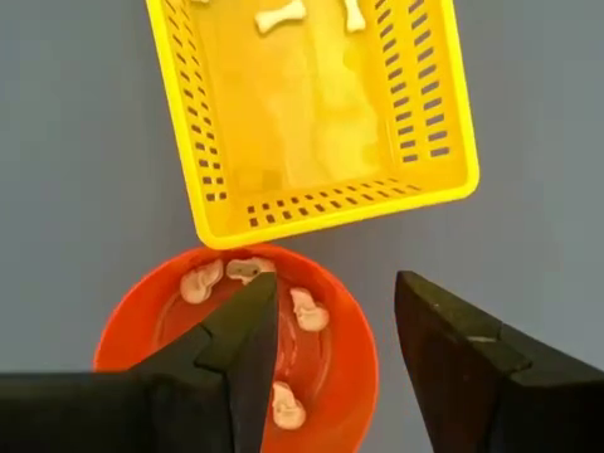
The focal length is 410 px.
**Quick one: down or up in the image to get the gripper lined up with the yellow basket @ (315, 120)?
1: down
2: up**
2: up

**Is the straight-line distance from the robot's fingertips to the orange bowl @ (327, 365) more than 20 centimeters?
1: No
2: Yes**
1: No

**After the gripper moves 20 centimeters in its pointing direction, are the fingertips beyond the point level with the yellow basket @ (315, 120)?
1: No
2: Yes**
2: Yes

